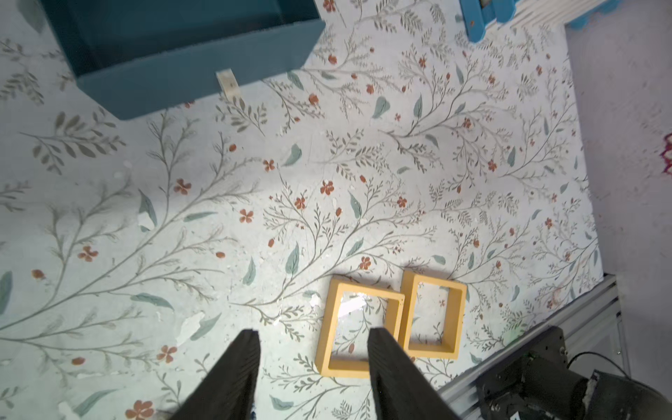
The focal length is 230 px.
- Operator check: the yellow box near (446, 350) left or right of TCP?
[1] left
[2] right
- 2
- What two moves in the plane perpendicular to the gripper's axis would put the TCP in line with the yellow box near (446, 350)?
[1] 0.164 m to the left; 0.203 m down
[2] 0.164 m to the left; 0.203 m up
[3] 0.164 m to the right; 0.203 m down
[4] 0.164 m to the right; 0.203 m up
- 3
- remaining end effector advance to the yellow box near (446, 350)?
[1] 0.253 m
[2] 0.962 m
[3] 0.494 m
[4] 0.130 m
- 4
